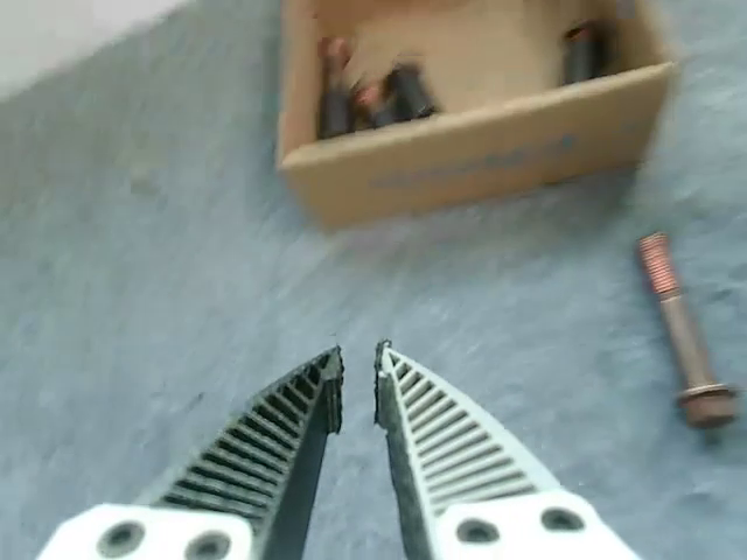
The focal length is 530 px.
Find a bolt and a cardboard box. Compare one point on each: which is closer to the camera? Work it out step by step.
Bolt: at (679, 338), depth ~ 19.0 cm
Cardboard box: at (467, 153), depth ~ 21.7 cm
Depths: 19.0 < 21.7
Closer to the camera: bolt
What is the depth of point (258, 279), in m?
0.26
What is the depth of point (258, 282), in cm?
26.0
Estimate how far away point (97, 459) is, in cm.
24.4
